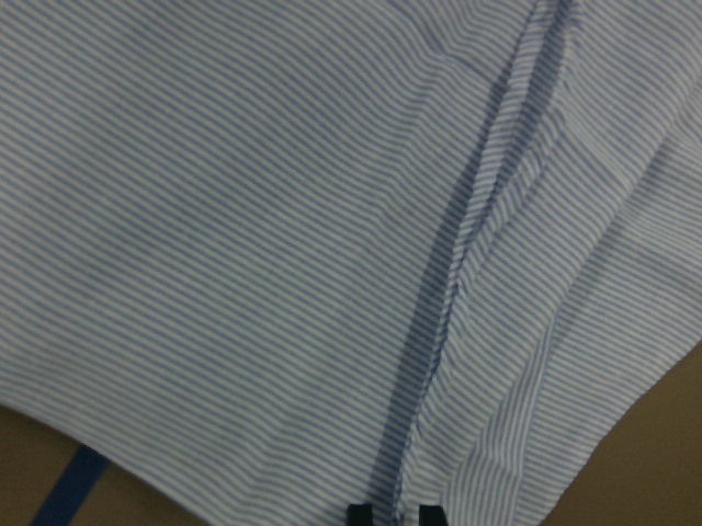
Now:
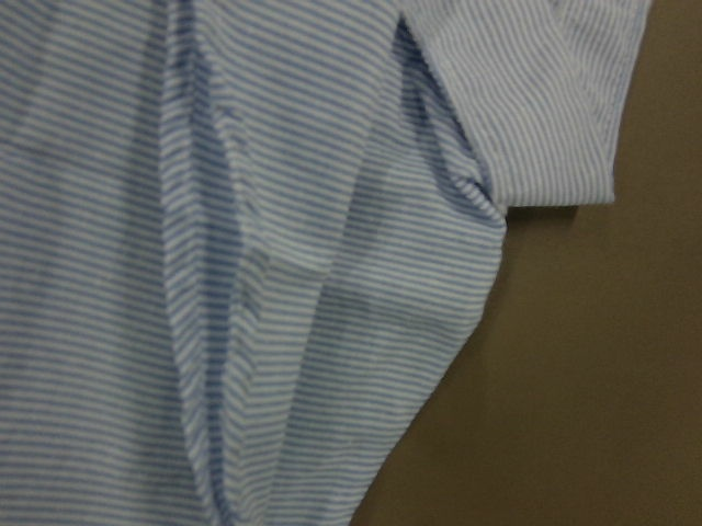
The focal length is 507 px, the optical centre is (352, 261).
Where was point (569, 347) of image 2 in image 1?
out of view
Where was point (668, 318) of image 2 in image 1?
out of view
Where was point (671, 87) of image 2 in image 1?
out of view
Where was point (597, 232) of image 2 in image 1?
out of view
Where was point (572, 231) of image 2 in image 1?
out of view
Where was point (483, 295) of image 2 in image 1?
out of view
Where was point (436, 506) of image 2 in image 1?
out of view
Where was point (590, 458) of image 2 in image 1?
out of view
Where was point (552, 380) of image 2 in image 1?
out of view
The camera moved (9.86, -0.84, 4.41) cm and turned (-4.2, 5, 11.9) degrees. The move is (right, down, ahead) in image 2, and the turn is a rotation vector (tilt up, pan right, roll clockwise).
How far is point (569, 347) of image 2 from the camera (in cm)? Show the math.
In image 1: out of view, so can't triangulate
Depth ≈ 18.3 cm
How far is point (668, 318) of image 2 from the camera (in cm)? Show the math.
In image 1: out of view, so can't triangulate
Depth ≈ 19.6 cm
